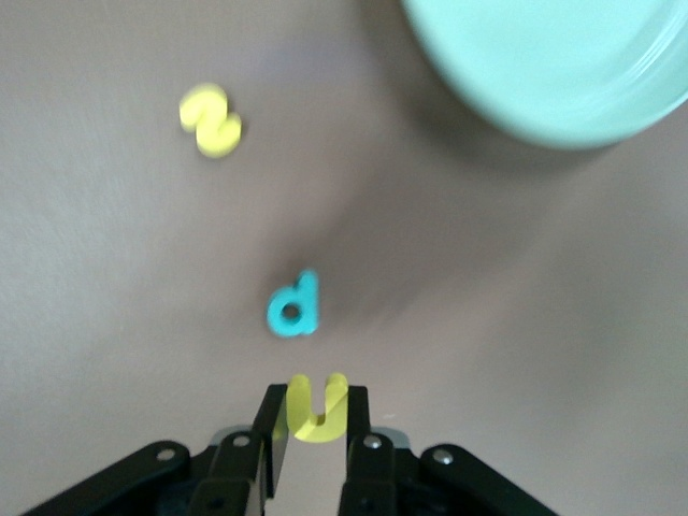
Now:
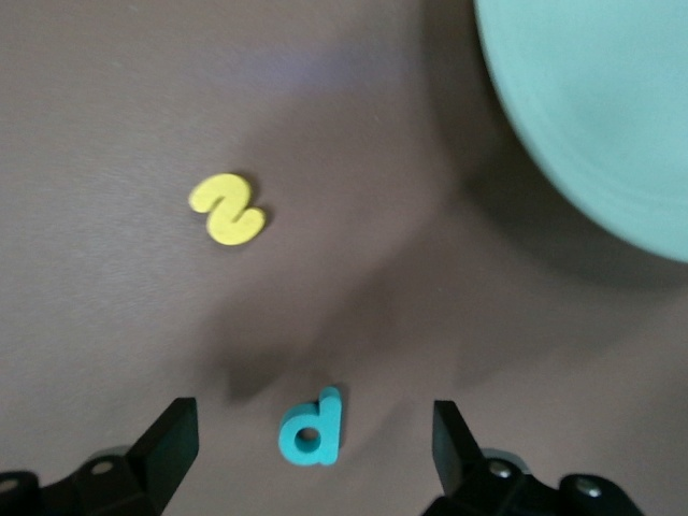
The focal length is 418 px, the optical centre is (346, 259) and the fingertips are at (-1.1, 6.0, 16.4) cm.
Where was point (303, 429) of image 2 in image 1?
[286, 305]
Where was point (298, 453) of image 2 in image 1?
[283, 325]
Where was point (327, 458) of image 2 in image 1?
[308, 328]
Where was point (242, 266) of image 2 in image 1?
[226, 175]
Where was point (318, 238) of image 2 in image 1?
[284, 147]
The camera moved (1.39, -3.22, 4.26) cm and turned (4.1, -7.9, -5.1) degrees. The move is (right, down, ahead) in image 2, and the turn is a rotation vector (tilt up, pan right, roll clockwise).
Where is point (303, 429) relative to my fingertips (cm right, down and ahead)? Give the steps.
Same point in image 1: (286, 305)
Lens distortion: small
Without the rotation = (286, 305) rotated by (-4.1, 7.9, 5.1) degrees = (339, 332)
Shift in y = 332 − 429 = -97 px
Pixels from centre = 332 − 259 = 73 px
Depth = (focal length × move down − pixels from centre × move ahead) ÷ shift = (418 × (-3.22) − 73 × 4.26) ÷ (-97) = (-1345.96 − 310.98) ÷ (-97) = -1656.94 ÷ (-97) = 17.1 cm
Right of the camera = (x − centre x) × depth ÷ focal length = (303 − 346) × 17.1 ÷ 418 = -1.8 cm
Down from the camera = (y − centre y) × depth ÷ focal length = (429 − 259) × 17.1 ÷ 418 = 7.0 cm
Offset = (right, down, depth) − fingertips = (-1.8, 7.0, 17.1) − (-1.1, 6.0, 16.4) = (-0.7, 1.0, 0.7) cm
If I closed now, would that point be between the fingertips? maybe
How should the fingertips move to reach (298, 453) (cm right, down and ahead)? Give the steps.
Same point in image 1: (283, 325)
Lens distortion: small
Without the rotation = (283, 325) rotated by (-4.1, 7.9, 5.1) degrees = (334, 352)
Shift in y = 352 − 453 = -101 px
Pixels from centre = 352 − 259 = 93 px
Depth = (focal length × move down − pixels from centre × move ahead) ÷ shift = (418 × (-3.22) − 93 × 4.26) ÷ (-101) = (-1345.96 − 396.18) ÷ (-101) = -1742.14 ÷ (-101) = 17.2 cm
Right of the camera = (x − centre x) × depth ÷ focal length = (298 − 346) × 17.2 ÷ 418 = -2.0 cm
Down from the camera = (y − centre y) × depth ÷ focal length = (453 − 259) × 17.2 ÷ 418 = 8.0 cm
Offset = (right, down, depth) − fingertips = (-2.0, 8.0, 17.2) − (-1.1, 6.0, 16.4) = (-0.9, 2.0, 0.8) cm
If I closed now, would that point be between the fingertips? no
